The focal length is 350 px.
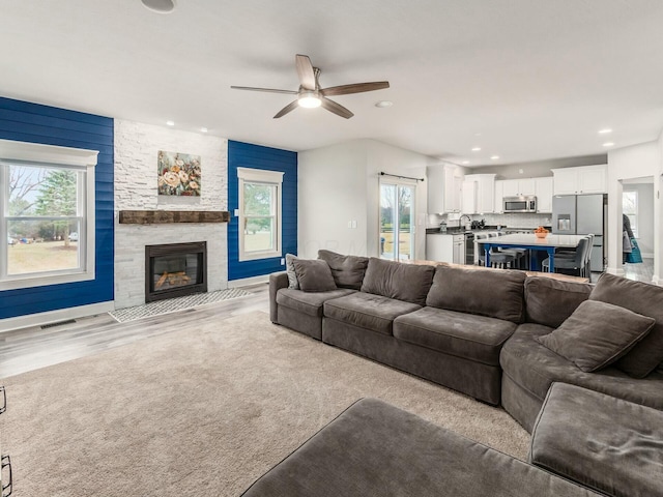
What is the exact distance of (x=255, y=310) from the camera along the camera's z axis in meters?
5.04

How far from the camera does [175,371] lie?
10.0 ft

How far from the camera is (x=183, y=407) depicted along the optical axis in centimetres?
249

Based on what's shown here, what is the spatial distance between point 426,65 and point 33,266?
519 centimetres

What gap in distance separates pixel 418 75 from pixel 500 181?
23.6 ft

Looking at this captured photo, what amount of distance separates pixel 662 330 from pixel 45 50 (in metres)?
4.90

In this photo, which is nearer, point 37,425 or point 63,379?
point 37,425

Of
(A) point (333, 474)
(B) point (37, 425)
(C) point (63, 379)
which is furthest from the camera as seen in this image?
(C) point (63, 379)

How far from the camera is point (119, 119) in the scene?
4945 mm

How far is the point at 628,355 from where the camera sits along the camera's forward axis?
1958mm

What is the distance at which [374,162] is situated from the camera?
20.9ft

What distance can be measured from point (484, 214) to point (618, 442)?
991 centimetres

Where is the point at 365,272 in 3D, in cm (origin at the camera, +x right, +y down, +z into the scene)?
(41, 29, 417)

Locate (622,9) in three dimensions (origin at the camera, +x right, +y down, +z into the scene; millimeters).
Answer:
(2043, -1679, 2428)

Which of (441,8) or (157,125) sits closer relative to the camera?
(441,8)

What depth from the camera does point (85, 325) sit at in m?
4.34

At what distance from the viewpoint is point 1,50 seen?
2.93 meters

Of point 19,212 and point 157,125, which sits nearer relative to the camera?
point 19,212

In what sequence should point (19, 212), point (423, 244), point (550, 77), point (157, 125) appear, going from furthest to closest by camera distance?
point (423, 244) → point (157, 125) → point (19, 212) → point (550, 77)

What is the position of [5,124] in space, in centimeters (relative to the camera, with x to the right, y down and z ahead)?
(-381, -145, 404)

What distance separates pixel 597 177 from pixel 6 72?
33.8 feet

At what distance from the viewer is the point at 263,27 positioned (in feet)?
8.59

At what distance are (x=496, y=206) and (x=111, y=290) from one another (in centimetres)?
925
